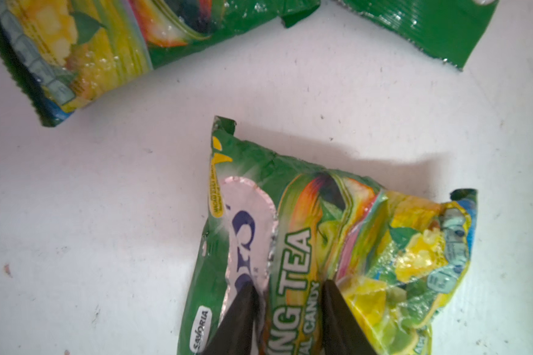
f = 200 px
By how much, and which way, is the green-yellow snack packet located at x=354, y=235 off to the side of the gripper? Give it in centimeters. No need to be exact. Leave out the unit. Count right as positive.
+3
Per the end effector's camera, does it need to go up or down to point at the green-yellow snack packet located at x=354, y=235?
up
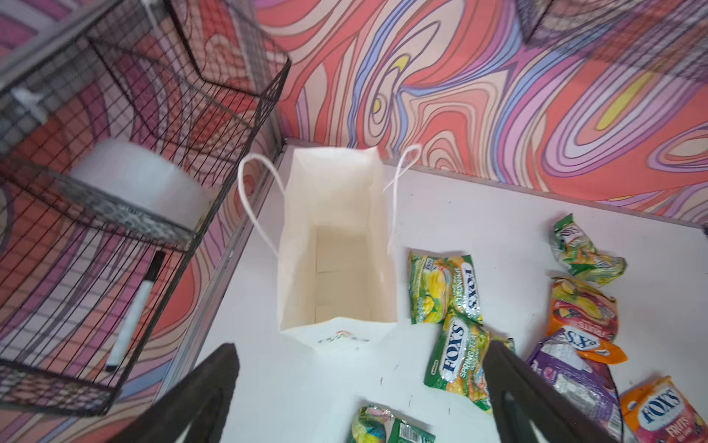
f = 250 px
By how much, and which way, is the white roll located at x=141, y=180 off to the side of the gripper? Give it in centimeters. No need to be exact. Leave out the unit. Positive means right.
-17
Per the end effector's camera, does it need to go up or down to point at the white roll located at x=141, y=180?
up
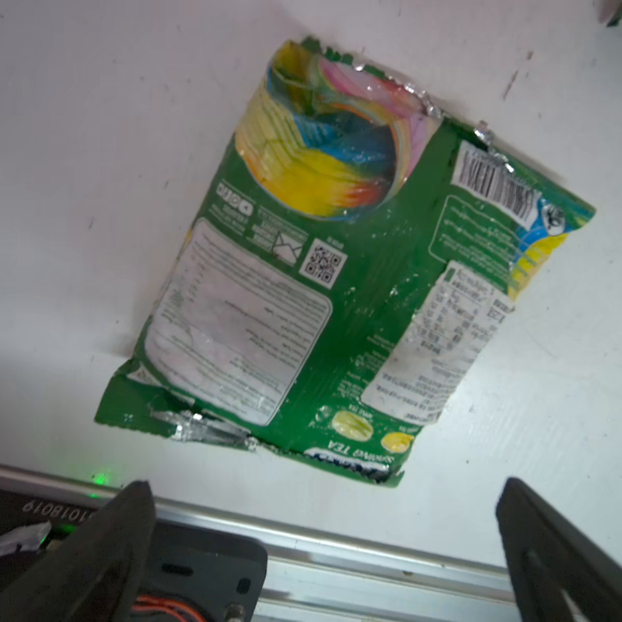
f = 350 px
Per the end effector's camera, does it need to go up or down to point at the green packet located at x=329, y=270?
up
